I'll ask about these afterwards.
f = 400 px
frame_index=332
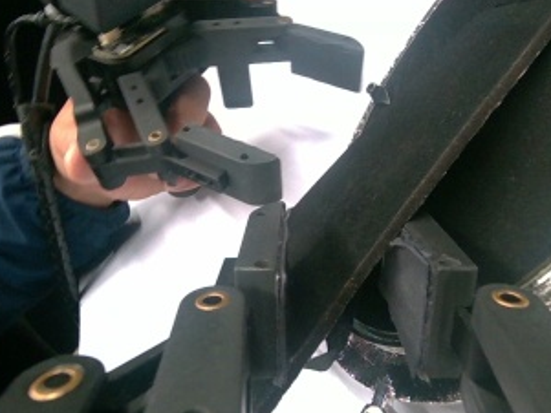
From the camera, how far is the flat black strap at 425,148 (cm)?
9 centimetres

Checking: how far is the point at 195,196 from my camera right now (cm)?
29 centimetres

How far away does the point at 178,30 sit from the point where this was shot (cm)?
19 centimetres

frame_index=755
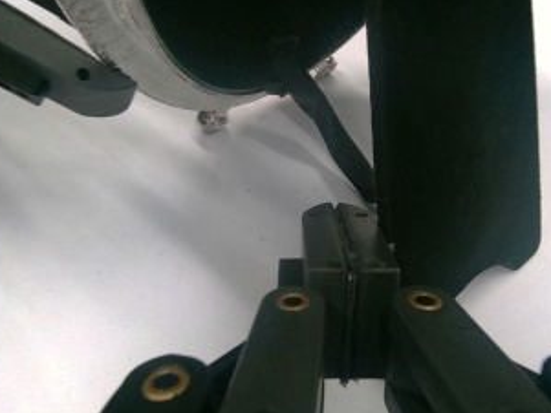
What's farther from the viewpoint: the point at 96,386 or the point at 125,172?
The point at 125,172

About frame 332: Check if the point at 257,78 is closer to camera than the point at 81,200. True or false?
False

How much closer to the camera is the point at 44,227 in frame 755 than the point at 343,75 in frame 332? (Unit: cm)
6 centimetres

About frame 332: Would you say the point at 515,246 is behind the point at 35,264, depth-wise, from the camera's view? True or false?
False

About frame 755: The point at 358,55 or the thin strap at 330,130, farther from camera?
The point at 358,55

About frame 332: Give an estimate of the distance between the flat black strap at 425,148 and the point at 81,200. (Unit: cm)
24 centimetres

